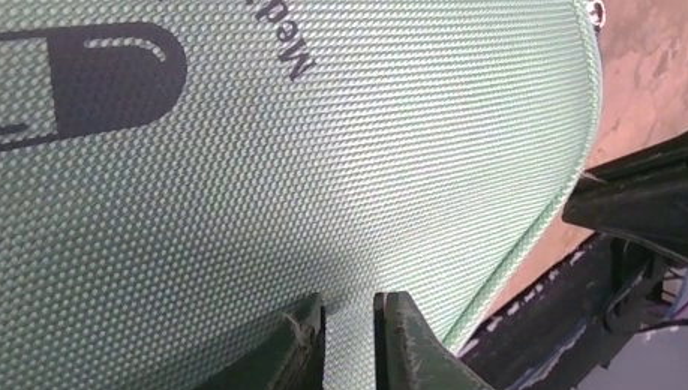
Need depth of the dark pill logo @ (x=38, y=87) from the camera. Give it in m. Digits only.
0.100

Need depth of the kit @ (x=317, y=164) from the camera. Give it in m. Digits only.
0.137

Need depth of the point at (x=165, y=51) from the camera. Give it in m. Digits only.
0.111

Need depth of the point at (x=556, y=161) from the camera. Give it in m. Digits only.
0.194

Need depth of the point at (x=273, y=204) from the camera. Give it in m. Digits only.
0.133

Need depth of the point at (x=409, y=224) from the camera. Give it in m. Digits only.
0.161

